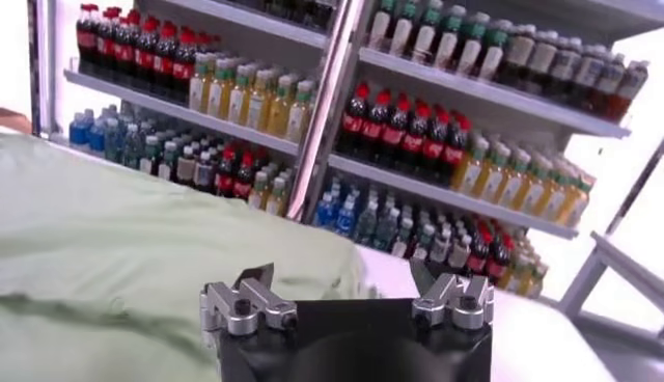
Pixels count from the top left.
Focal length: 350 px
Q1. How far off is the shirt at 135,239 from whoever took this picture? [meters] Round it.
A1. 0.37 meters

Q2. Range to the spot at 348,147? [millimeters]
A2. 1184 millimeters

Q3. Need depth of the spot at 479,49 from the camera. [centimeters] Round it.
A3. 104 centimeters

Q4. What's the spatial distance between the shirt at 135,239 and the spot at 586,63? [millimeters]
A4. 1243 millimeters

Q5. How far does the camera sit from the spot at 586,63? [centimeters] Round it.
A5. 102 centimeters

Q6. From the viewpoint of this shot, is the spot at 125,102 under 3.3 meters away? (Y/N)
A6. Y

